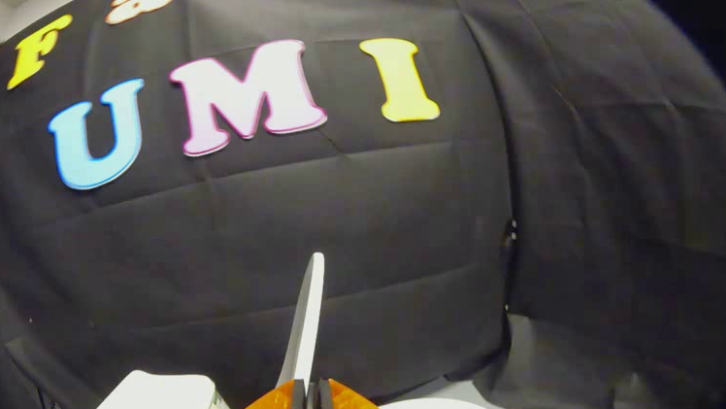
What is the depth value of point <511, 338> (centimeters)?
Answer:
94.5 cm.
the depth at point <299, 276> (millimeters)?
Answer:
736 mm.
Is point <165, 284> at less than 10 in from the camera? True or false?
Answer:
False.
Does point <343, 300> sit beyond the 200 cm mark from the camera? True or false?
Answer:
False.
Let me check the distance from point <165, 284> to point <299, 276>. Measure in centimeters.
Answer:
35.0 cm.
